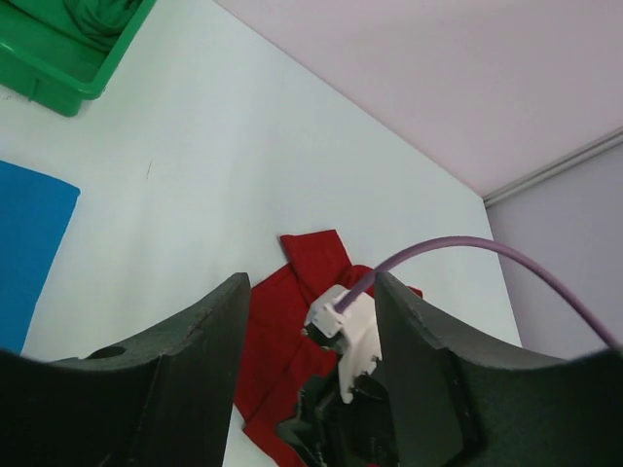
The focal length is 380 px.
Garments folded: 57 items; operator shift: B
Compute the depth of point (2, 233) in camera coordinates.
Around 0.301 meters
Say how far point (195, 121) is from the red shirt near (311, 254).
Around 0.238 meters
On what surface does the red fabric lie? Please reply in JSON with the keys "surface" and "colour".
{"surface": "flat tabletop", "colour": "white"}
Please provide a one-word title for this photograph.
Fabric
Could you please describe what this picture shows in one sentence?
A black two-fingered gripper, with a purple cable arching nearby, is positioned over a piece of red cloth on a white surface, with a flat blue item and a green bin to the left.
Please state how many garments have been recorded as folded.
The record states that 57 items have been folded.
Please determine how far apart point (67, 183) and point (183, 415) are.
Around 0.351 meters
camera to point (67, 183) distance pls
Around 0.351 meters
